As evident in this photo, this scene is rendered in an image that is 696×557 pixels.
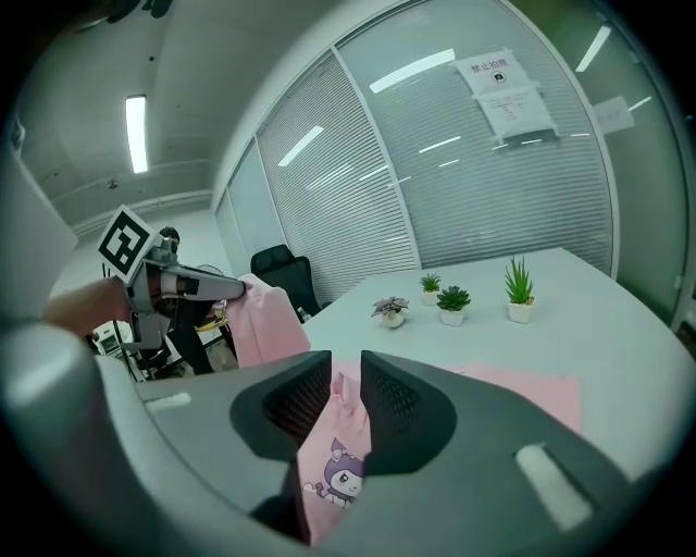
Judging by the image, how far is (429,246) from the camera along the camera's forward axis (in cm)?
80.6

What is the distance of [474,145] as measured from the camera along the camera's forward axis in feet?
1.68

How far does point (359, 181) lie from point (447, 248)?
61.8cm

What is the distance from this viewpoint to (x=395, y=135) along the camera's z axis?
68.8cm

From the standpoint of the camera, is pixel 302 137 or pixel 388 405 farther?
pixel 302 137

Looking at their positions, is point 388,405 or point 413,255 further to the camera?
point 413,255

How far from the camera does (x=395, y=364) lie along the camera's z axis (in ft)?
0.28

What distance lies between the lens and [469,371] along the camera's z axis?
0.20 meters

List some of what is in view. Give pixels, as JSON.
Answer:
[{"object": "printed cloth", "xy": [338, 462]}]

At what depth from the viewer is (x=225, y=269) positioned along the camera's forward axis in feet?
8.93

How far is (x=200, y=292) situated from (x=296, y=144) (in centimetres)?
135.9

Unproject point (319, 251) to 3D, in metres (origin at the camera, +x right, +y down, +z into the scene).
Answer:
(-0.228, -0.166, 1.277)

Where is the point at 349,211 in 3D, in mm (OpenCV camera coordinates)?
(10, -388, 1003)

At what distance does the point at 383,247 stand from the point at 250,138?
1.81m

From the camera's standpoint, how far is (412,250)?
855mm

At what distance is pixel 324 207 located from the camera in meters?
1.10

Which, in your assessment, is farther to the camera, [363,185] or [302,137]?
[302,137]

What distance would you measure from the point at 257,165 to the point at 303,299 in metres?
1.45
